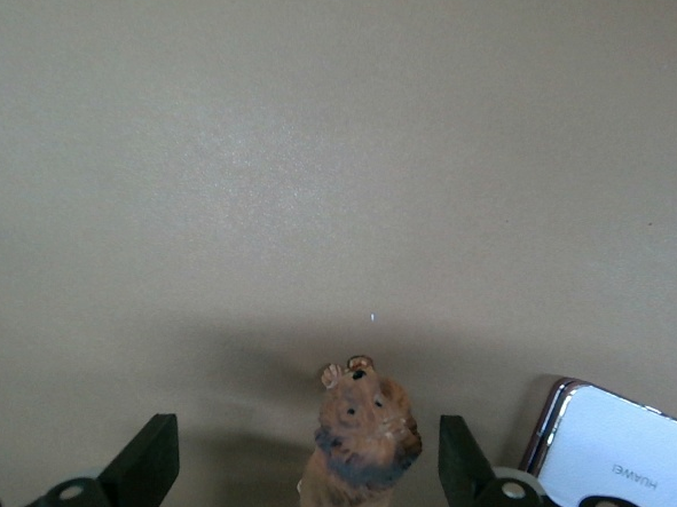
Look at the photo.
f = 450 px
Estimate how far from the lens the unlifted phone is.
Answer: 18.7 centimeters
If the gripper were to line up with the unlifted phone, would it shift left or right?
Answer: right
